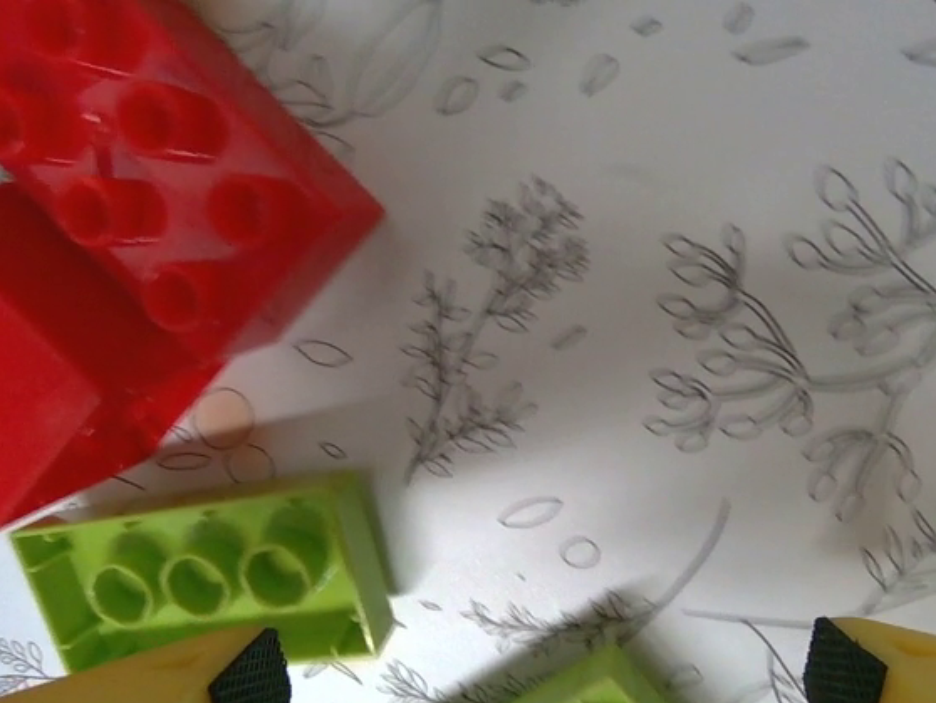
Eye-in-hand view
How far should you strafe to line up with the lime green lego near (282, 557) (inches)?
1.8 in left.
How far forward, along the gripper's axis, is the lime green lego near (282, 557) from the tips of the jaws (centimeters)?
About 2.5 cm.
